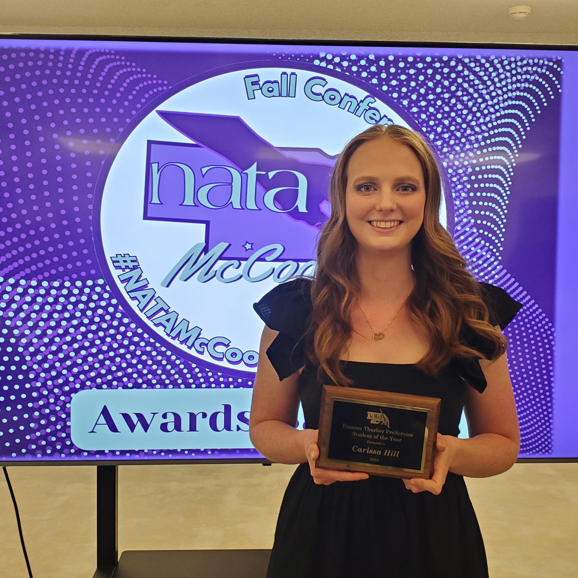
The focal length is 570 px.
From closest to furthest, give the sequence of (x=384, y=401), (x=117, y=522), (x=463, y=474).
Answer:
1. (x=384, y=401)
2. (x=463, y=474)
3. (x=117, y=522)

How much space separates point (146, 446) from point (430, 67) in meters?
1.79

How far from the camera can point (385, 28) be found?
516 centimetres

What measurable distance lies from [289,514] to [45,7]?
487 centimetres

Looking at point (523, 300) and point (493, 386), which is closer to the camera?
point (493, 386)

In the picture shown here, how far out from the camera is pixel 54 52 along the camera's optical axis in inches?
81.7

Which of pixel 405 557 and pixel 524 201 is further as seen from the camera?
pixel 524 201

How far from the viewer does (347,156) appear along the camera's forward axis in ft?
5.18

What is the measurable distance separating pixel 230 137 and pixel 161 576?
1.80 m

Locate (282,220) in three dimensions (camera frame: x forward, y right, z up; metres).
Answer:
(2.18, -0.02, 0.26)

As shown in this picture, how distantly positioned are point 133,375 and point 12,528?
183 cm

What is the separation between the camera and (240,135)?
2.15 metres

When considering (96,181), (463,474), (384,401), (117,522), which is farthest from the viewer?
(117,522)

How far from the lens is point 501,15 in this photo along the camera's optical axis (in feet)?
16.0

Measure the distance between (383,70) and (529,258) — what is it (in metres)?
0.90

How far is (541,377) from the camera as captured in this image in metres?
2.19

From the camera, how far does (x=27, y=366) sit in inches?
83.1

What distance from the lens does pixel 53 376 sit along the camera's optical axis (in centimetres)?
212

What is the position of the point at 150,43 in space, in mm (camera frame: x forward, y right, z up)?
(2098, -509, 904)

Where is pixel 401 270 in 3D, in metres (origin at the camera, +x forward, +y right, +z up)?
(1.58, 0.31, 0.05)

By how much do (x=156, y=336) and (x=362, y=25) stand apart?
13.3ft

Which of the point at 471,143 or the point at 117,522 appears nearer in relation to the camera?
the point at 471,143

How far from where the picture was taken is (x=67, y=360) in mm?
2117
